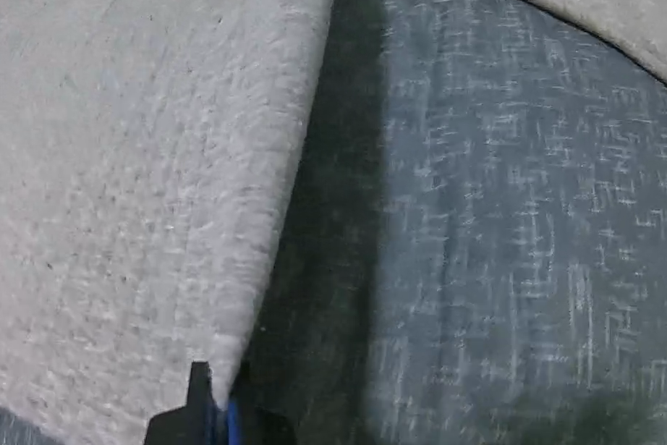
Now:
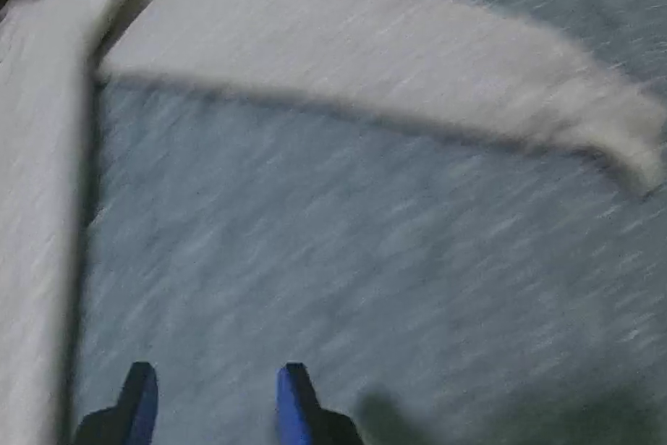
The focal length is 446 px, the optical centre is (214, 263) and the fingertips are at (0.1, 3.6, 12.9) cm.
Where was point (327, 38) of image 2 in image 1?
out of view
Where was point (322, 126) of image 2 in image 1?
[611, 57]
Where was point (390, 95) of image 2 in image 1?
[661, 59]
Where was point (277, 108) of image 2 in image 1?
[565, 27]
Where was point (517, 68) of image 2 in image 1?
out of view
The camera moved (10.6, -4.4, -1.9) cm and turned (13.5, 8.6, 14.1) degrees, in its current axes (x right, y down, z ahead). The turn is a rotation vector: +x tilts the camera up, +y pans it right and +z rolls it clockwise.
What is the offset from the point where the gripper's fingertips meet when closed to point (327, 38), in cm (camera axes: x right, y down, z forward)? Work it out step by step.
Match in image 1: out of view, so can't triangulate
Depth by eye: about 25.5 cm
Right of the camera: about 7.3 cm
Down from the camera: about -14.5 cm
From the fingertips = (right, down, depth) - fingertips = (7.3, -14.5, 25.5) - (0.1, 3.6, 12.9) = (7.2, -18.1, 12.6) cm
If I closed now, would that point be between the fingertips? no
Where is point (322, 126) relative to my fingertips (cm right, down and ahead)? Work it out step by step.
Match in image 1: (611, 57)
Lens distortion: too large to triangulate
Depth by eye: about 23.4 cm
Right of the camera: about 6.0 cm
Down from the camera: about -7.6 cm
From the fingertips = (right, down, depth) - fingertips = (6.0, -7.6, 23.4) - (0.1, 3.6, 12.9) = (5.9, -11.2, 10.5) cm
If I closed now, would that point be between the fingertips? no
